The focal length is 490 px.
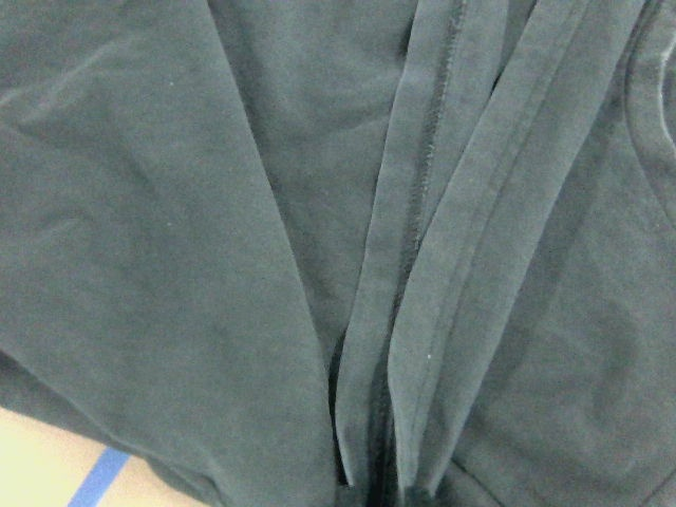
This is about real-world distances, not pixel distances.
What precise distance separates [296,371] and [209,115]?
0.370 feet

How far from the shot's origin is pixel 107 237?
196mm

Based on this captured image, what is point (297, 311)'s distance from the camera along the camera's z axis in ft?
0.607

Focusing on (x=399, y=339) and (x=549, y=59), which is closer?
(x=399, y=339)

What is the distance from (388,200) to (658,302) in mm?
116

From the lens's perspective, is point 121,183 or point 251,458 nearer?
point 251,458

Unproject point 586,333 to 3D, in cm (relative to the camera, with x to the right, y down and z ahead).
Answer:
(9.8, 3.2, 19.3)

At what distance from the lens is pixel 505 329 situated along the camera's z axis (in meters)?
0.194

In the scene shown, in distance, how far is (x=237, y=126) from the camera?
206 mm

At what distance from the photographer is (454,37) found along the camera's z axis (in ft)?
0.735

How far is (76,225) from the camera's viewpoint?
0.646ft

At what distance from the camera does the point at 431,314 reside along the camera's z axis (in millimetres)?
188

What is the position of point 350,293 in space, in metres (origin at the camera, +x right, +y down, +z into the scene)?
(0.004, 0.017, 0.198)

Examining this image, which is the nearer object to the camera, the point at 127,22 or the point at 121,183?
the point at 121,183

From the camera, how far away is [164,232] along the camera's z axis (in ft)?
0.637

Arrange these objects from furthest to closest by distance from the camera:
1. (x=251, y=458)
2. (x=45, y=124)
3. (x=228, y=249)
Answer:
(x=45, y=124) > (x=228, y=249) > (x=251, y=458)

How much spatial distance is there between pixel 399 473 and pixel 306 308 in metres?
0.067

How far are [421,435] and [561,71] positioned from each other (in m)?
0.171

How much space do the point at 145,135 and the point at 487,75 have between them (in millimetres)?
152

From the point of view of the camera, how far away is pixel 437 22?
22.8 centimetres

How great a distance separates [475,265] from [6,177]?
200 millimetres

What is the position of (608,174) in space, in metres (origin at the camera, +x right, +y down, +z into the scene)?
(0.116, -0.033, 0.211)

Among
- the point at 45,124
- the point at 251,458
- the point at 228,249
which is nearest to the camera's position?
the point at 251,458
